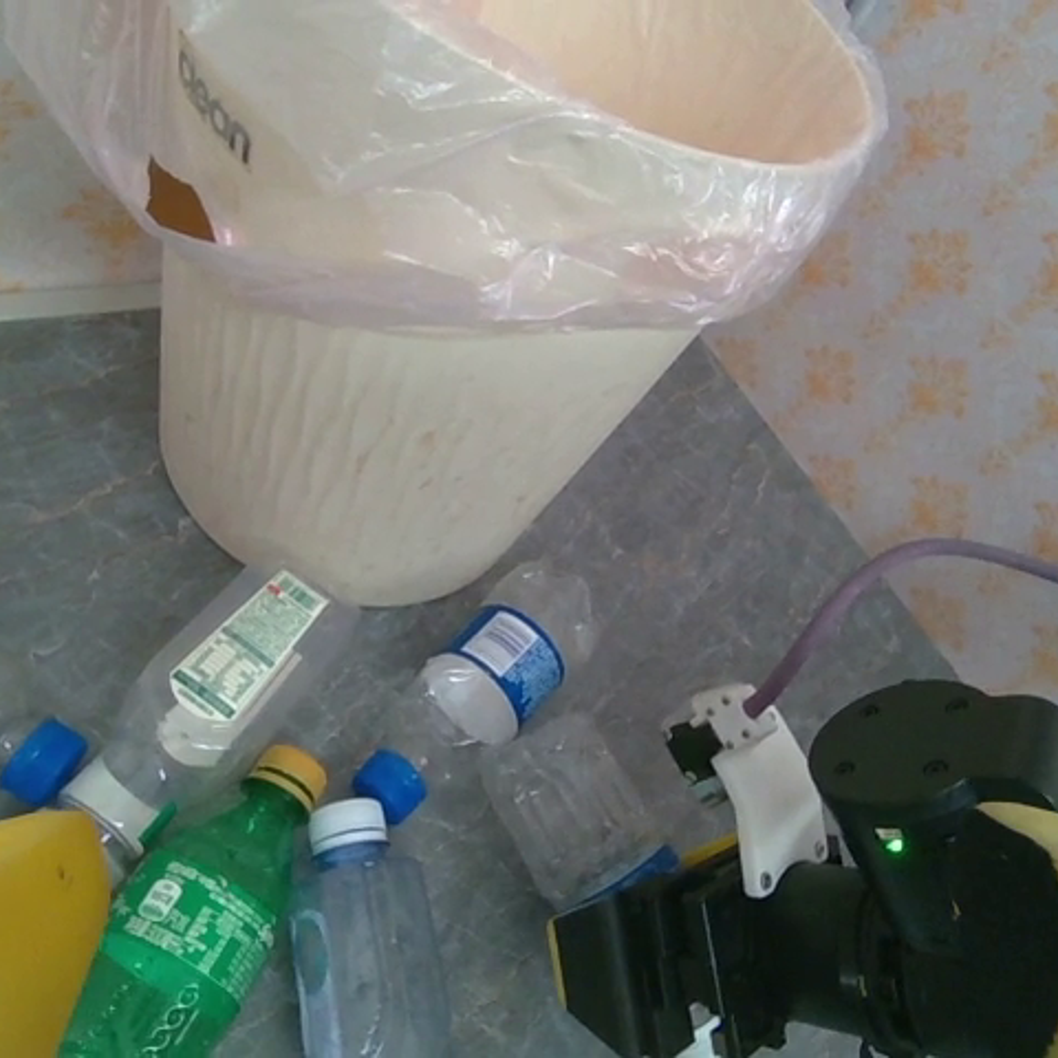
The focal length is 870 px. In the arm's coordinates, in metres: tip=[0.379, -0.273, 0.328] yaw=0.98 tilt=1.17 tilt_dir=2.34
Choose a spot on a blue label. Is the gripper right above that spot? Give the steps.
Blue label: pixel (505, 662)
Where the gripper would land: below the image
Error right in the image ≈ 0.107 m
Error up in the image ≈ 0.178 m
Image right, in the arm's axes = (cos(yaw), sin(yaw)) = (cos(0.98), sin(0.98)) = (0.557, 0.830)
Image up, in the arm's axes = (-sin(yaw), cos(yaw)) = (-0.830, 0.557)
Move = error right × image right + error up × image up = 0.107 × (0.557, 0.830) + 0.178 × (-0.830, 0.557) = (-0.088, 0.188) m
New position = tip + move = (0.379, -0.273) + (-0.088, 0.188) = (0.291, -0.085) m
Length of the move = √((-0.088)² + 0.188²) = 0.208 m
Lined up (within 0.02 m)? 0.208 ≥ 0.02, so no
